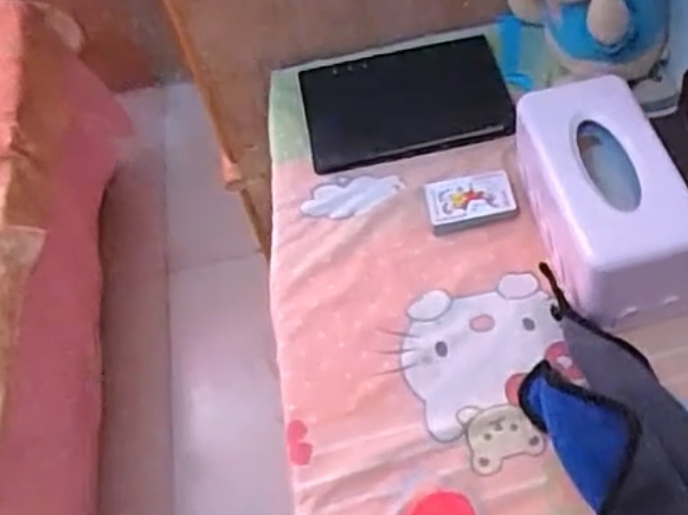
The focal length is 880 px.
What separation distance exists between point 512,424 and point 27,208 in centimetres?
103.3

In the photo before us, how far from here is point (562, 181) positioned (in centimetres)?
83.2

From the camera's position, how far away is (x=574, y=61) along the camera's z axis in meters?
0.92

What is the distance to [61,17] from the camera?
1678 millimetres

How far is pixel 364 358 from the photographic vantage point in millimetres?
826

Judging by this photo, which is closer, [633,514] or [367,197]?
[633,514]

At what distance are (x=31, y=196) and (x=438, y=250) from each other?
0.89 m

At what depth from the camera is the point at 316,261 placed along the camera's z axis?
2.995 feet

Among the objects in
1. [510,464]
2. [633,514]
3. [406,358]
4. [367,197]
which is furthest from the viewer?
[367,197]

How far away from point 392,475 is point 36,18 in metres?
1.16

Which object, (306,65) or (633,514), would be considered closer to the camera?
(633,514)

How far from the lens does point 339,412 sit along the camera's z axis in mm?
801

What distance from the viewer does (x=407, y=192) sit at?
0.95 m

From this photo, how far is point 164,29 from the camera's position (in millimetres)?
2117

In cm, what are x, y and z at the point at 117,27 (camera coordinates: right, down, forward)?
(-52.0, -54.1, 211.4)

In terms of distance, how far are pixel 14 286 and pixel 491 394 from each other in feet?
2.69

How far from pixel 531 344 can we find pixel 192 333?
118.0 centimetres

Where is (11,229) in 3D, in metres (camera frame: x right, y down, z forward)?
(-0.476, -0.043, 1.362)

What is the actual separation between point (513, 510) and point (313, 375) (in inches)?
8.60

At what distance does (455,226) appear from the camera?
904 mm

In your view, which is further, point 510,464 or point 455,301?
point 455,301

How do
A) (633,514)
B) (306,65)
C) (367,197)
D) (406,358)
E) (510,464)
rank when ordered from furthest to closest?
(306,65) > (367,197) > (406,358) > (510,464) > (633,514)

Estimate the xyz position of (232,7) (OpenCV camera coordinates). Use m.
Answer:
(-0.129, -0.298, 1.055)
